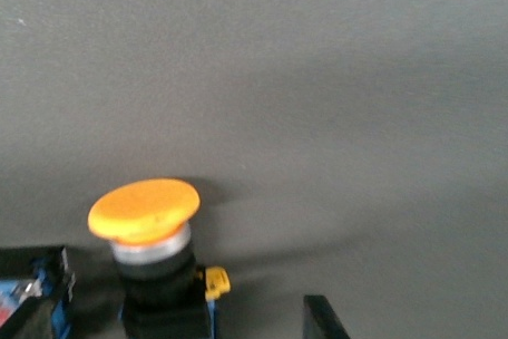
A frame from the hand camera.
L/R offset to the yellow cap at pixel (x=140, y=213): Left: 0.8 cm.
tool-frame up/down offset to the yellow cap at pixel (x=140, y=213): Up: 4.4 cm.
